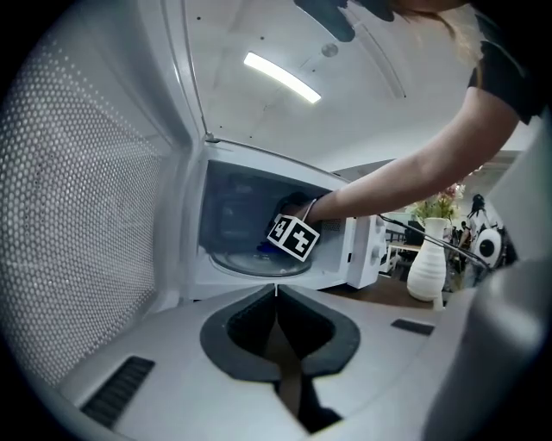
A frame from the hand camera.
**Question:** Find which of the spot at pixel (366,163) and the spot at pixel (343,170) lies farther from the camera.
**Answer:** the spot at pixel (343,170)

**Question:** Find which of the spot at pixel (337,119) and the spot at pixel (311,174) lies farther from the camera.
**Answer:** the spot at pixel (337,119)

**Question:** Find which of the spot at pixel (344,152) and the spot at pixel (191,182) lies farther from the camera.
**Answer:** the spot at pixel (344,152)

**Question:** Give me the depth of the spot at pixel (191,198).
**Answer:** 0.5 ft

